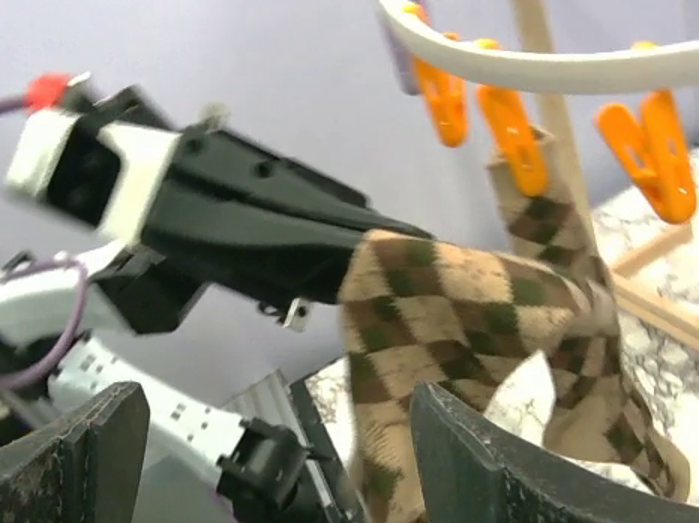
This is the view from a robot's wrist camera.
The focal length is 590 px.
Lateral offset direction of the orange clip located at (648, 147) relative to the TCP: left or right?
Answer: Right.
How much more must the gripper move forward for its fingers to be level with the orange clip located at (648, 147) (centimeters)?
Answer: 12.0 cm.
